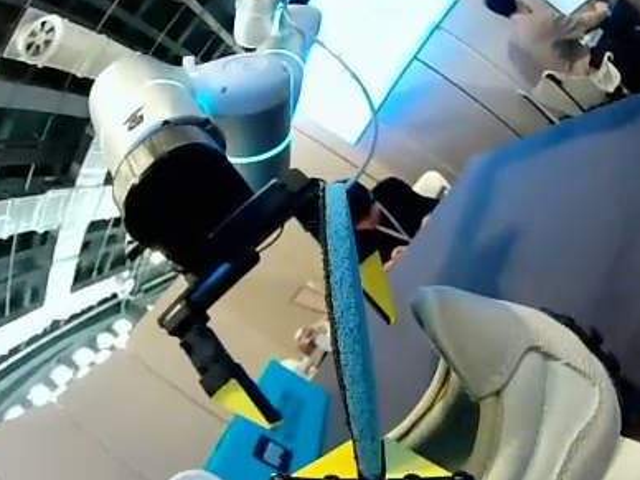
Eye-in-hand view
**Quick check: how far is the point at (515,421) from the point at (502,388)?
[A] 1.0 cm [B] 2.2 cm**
A

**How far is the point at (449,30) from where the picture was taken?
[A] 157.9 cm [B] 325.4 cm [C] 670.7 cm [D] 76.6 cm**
A

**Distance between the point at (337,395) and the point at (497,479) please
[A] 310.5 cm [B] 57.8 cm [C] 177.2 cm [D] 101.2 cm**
B

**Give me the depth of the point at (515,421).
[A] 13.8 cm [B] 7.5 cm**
B

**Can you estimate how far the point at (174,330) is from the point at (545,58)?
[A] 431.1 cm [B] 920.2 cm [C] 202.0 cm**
C

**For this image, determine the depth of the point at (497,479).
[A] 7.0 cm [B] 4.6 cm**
A

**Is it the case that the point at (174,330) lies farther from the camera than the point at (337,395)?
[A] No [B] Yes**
A

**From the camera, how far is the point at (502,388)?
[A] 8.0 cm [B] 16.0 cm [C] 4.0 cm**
A

